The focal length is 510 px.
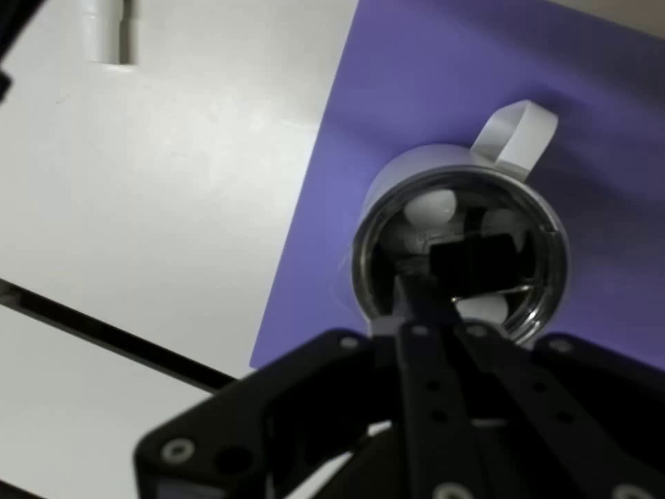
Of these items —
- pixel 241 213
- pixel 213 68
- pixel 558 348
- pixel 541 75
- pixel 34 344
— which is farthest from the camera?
pixel 34 344

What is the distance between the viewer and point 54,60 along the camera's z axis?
303 millimetres

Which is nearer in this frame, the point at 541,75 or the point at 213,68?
the point at 541,75

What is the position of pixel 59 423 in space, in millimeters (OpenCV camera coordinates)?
(-210, 133, 387)

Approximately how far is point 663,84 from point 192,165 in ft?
0.86

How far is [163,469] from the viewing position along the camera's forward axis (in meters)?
0.08

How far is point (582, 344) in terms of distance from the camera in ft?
0.40

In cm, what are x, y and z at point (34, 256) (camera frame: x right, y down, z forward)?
(-20.3, 0.5, 34.6)

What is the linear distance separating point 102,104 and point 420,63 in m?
0.19

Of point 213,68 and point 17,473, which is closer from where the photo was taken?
point 213,68

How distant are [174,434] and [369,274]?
134 mm

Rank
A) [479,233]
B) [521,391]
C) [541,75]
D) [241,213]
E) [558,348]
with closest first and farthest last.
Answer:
[521,391]
[558,348]
[479,233]
[541,75]
[241,213]

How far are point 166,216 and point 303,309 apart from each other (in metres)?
0.11

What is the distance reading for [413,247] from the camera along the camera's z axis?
0.727ft

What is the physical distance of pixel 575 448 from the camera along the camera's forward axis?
0.08 metres

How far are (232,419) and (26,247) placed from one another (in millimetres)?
316

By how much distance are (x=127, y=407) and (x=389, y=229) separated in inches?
10.57

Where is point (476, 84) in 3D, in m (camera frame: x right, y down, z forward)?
(0.077, -0.089, 0.274)

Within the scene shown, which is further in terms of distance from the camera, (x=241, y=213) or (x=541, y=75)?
(x=241, y=213)

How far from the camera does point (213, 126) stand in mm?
303

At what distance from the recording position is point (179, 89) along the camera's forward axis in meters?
0.30

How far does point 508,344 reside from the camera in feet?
0.40

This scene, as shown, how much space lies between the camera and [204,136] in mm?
306
